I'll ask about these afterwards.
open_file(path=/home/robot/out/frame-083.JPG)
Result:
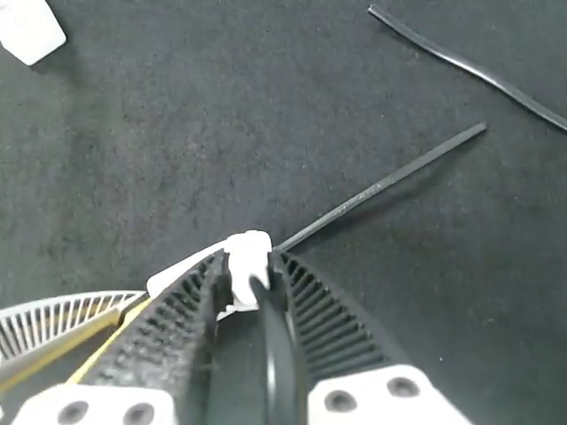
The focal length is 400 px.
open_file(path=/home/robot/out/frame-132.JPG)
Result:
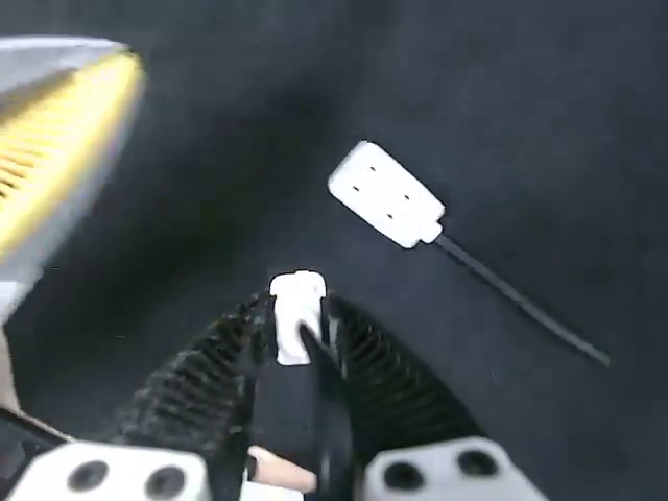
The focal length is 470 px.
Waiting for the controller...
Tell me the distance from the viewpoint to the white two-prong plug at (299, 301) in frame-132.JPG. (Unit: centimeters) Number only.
12.9
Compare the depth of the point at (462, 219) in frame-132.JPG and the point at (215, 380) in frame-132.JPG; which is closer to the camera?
point at (215, 380) in frame-132.JPG
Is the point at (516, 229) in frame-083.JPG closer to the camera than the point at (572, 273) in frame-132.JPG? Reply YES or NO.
YES
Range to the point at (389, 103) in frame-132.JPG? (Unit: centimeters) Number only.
23.0
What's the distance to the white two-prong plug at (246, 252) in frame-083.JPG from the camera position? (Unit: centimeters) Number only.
13.4
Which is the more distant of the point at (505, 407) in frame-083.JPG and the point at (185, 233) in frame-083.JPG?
point at (185, 233) in frame-083.JPG
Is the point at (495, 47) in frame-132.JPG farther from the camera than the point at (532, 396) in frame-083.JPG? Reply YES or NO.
YES
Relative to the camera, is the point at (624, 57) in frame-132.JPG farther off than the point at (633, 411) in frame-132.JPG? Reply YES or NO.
NO
